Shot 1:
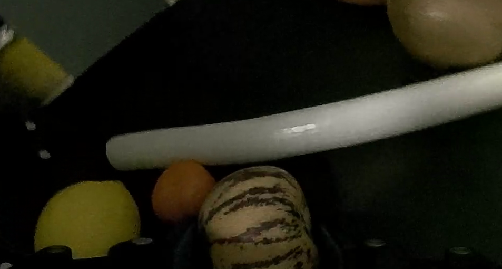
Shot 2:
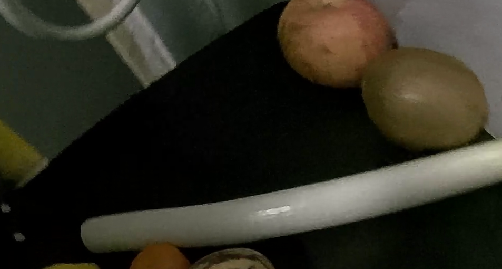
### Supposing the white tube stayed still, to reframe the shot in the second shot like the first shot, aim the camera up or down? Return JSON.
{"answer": "down"}

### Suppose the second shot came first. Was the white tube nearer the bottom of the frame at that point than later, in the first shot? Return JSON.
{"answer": "yes"}

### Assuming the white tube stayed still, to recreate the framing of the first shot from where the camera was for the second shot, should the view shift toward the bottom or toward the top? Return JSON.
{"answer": "toward the bottom"}

